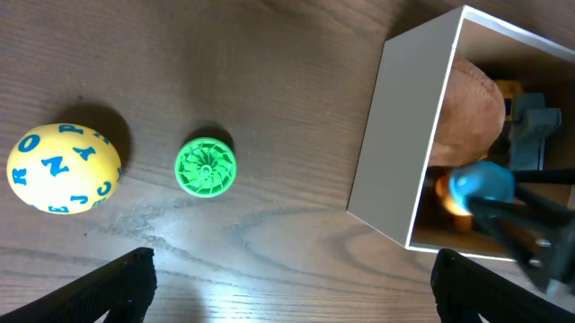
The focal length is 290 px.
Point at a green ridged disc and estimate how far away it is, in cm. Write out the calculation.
Pixel: (206, 168)
Endpoints: (174, 167), (236, 167)
Size in pixels = 236 - 174 = 62 px
Physical size ≈ 5.1 cm
Distance from the camera = focal length · physical size / size in pixels = 290 · 5.1 / 62 = 23.9 cm
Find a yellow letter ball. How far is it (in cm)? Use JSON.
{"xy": [62, 168], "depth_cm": 18.6}
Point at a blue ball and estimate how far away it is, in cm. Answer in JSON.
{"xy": [480, 183], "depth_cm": 25.2}
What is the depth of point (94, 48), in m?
0.237
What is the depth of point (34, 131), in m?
0.192
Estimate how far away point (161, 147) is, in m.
0.260
